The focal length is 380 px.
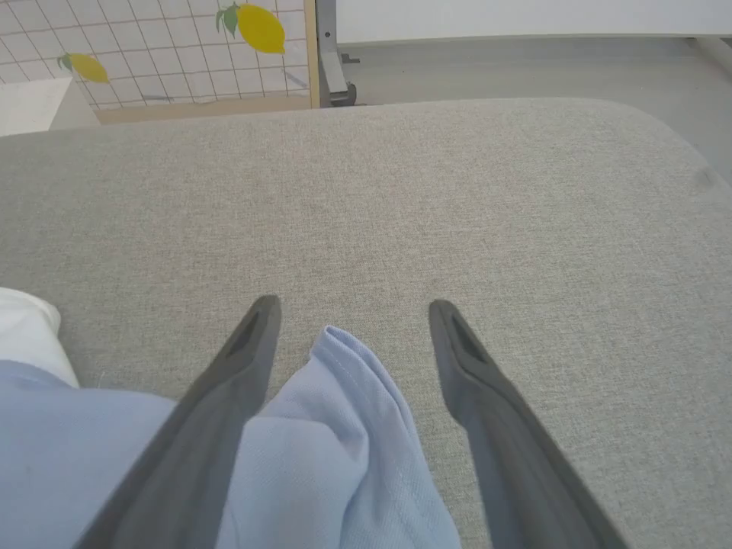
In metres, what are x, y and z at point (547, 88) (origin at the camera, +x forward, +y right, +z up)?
(0.856, 0.405, 0.414)

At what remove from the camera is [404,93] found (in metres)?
0.827

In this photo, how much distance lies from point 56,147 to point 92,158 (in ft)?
0.114

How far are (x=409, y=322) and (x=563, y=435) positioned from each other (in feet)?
0.283

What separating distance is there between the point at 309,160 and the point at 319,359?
0.147 meters

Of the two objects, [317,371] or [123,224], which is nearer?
[317,371]

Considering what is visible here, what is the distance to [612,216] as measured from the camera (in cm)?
25.7

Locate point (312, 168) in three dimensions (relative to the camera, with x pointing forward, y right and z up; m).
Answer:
(0.256, -0.037, 0.073)

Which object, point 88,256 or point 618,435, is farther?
point 88,256

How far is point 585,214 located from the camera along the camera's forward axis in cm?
25.4

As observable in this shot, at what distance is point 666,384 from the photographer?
0.651ft

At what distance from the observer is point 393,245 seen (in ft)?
0.736

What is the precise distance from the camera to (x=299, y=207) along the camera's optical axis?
0.772 feet

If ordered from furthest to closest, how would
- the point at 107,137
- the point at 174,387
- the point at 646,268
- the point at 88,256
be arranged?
the point at 107,137, the point at 646,268, the point at 88,256, the point at 174,387

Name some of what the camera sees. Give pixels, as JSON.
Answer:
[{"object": "sleeve", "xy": [340, 427]}]

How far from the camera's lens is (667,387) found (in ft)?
0.648

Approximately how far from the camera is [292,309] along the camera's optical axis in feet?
0.643

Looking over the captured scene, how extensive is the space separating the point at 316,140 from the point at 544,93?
773mm
